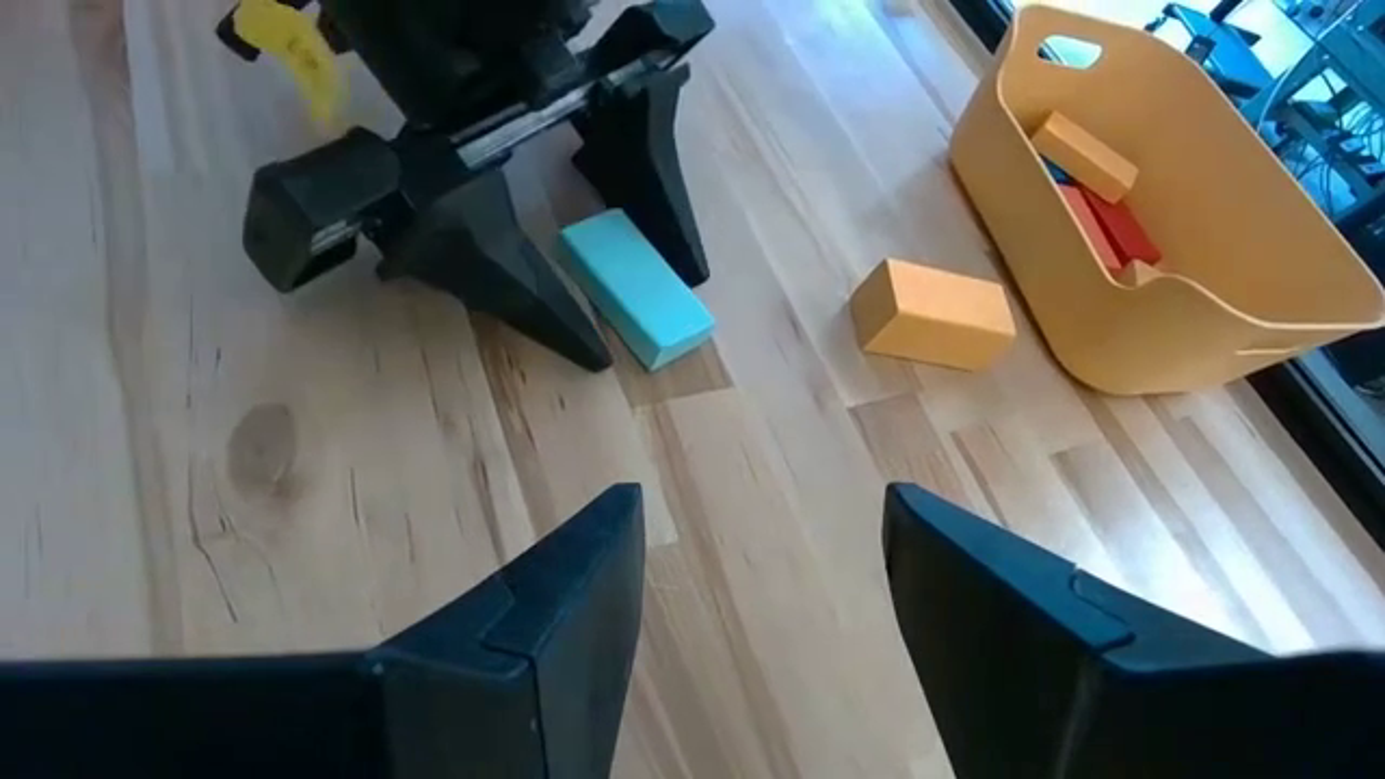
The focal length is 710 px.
[request] If the two objects switched spots, which would shift right in the camera's view, the orange block located at [931, 314] or the teal block located at [661, 321]?
[reply] the teal block
[request] If the orange block located at [931, 314] and the teal block located at [661, 321] were packed into a tray keeping their left-to-right order from the photo, which end would the teal block located at [661, 321] go in, left or right?
[reply] left
[request] Which side edge, right or left, could the yellow bin located at [1262, 291] reach with the shorter sideways trip?
[reply] right
[request] Which side of the image has the yellow bin located at [1262, 291] in it, right or left?
[reply] right
